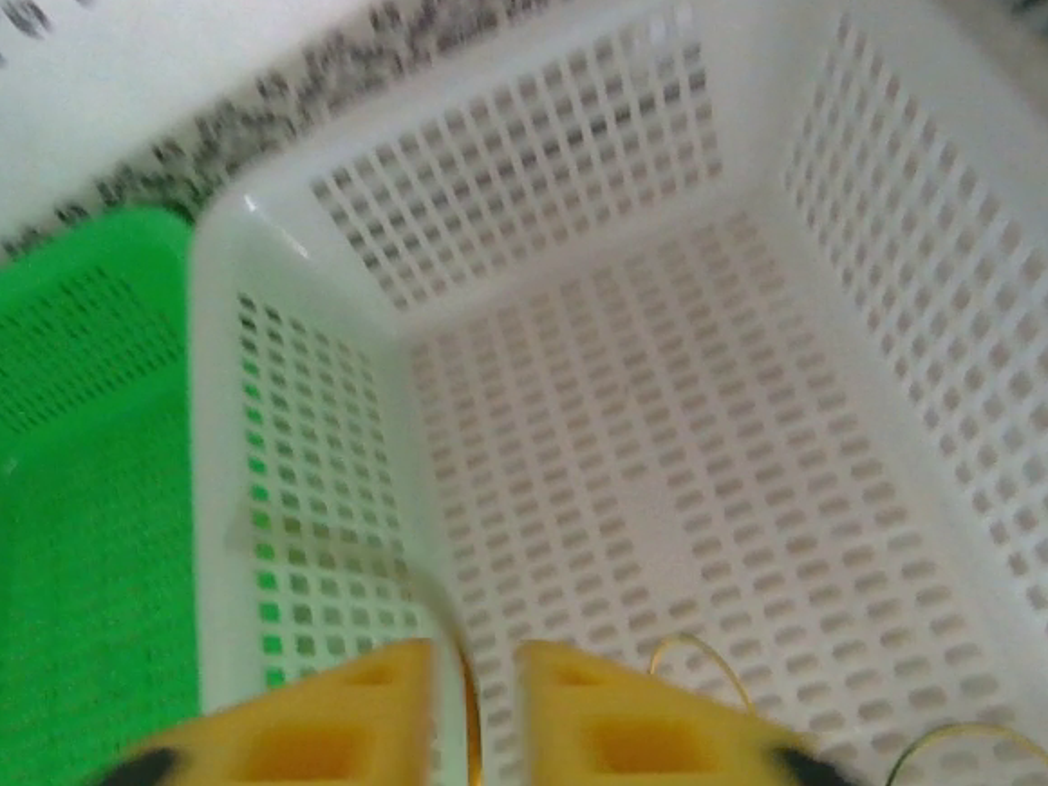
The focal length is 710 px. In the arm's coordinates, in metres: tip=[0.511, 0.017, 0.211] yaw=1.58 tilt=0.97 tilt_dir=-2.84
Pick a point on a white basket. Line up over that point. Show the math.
White basket: pixel (640, 327)
Spot straight below the gripper: (679, 724)
Offset right in the image ≈ 0.004 m
Offset up in the image ≈ 0.160 m
Image right, in the arm's axes = (cos(yaw), sin(yaw)) = (cos(1.58), sin(1.58)) = (-0.009, 1.000)
Image up, in the arm's axes = (-sin(yaw), cos(yaw)) = (-1.000, -0.009)
Move = offset right * image right + offset up * image up = 0.004 * (-0.009, 1.000) + 0.160 * (-1.000, -0.009) = (-0.160, 0.003) m
New position = tip + move = (0.511, 0.017) + (-0.160, 0.003) = (0.351, 0.020) m
Distance to move = sqrt((-0.160)^2 + 0.003^2) = 0.160 m
Lined up before the move (within 0.02 m)? 0.160 >= 0.02, so no
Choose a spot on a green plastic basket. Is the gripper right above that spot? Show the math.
Green plastic basket: pixel (46, 635)
Spot straight below the gripper: (679, 724)
Offset right in the image ≈ -0.318 m
Offset up in the image ≈ 0.049 m
Image right, in the arm's axes = (cos(yaw), sin(yaw)) = (cos(1.58), sin(1.58)) = (-0.009, 1.000)
Image up, in the arm's axes = (-sin(yaw), cos(yaw)) = (-1.000, -0.009)
Move = offset right * image right + offset up * image up = -0.318 * (-0.009, 1.000) + 0.049 * (-1.000, -0.009) = (-0.046, -0.318) m
New position = tip + move = (0.511, 0.017) + (-0.046, -0.318) = (0.465, -0.301) m
Distance to move = sqrt((-0.046)^2 + (-0.318)^2) = 0.321 m
Lined up (within 0.02 m)? 0.321 >= 0.02, so no
